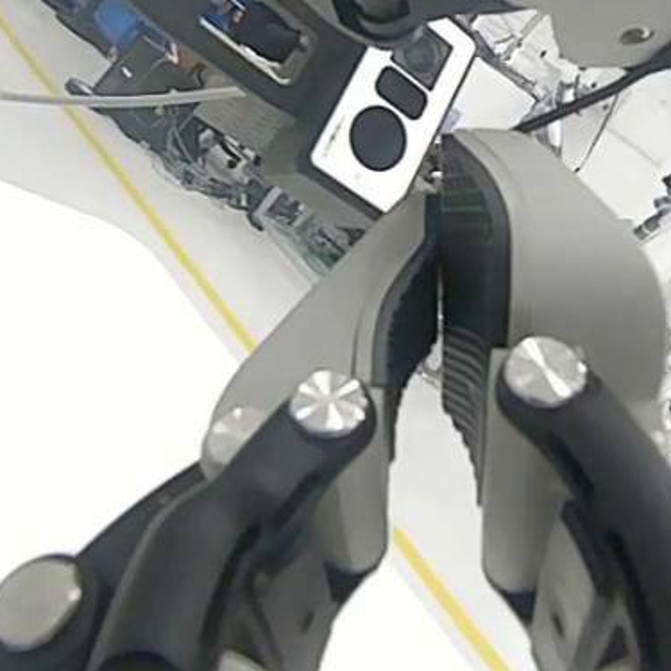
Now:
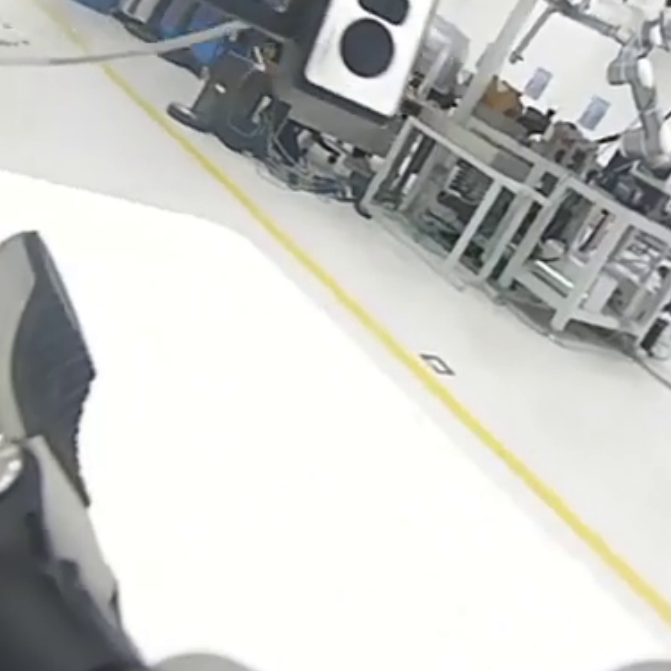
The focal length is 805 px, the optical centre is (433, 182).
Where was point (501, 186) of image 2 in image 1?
hidden
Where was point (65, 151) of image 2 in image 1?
out of view
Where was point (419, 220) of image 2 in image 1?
[309, 240]
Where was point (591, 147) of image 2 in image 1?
hidden
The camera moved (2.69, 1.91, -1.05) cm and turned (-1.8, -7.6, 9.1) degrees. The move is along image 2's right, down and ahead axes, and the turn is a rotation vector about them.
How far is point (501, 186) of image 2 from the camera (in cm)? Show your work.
Match in image 1: hidden, so can't triangulate
Depth by eye ≈ 419.3 cm
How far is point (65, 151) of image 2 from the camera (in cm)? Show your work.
Match in image 1: out of view, so can't triangulate
Depth by eye ≈ 286.3 cm
